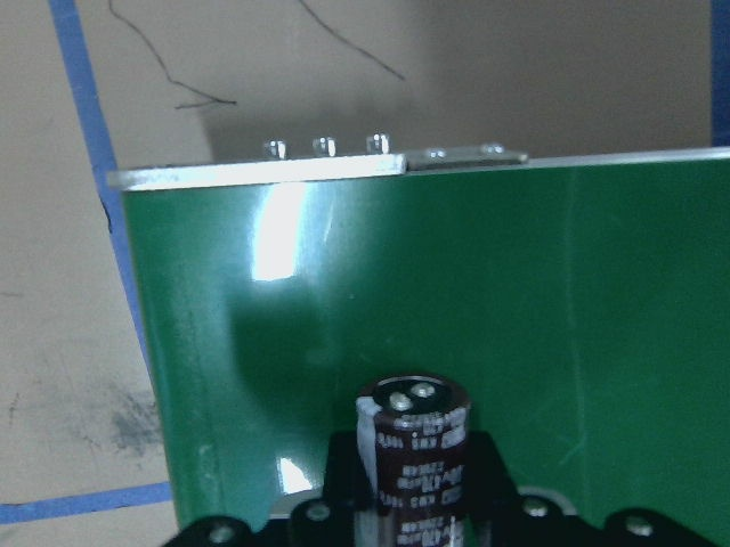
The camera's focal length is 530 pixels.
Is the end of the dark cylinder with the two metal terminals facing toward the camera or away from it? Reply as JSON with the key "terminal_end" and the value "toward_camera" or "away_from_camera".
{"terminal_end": "toward_camera"}
Estimate the real-world distance between the spot at pixel [167, 480] and the capacitor at [419, 452].
16.2 centimeters
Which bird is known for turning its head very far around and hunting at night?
An owl.
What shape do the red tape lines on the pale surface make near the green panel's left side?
The tape is blue, not red; it makes a corner.
what's the real distance the spot at pixel [647, 290] to the spot at pixel [408, 179]
7.6 centimeters
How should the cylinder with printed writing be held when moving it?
Gently by its sides, without touching the terminals.
